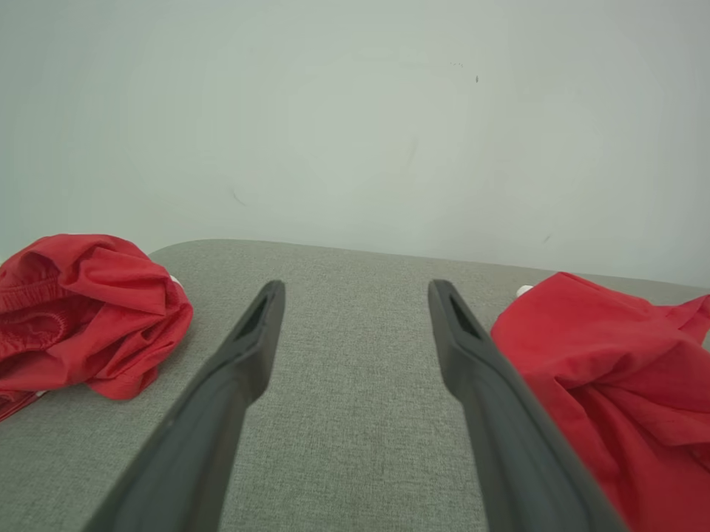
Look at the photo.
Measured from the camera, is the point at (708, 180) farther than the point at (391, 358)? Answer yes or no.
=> Yes
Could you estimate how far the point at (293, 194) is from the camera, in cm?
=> 63
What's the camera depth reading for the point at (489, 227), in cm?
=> 63
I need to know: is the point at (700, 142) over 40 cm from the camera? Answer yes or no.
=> Yes
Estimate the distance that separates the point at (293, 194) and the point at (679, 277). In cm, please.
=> 71
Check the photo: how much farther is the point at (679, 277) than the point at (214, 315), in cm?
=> 32
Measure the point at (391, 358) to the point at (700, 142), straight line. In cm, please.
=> 64
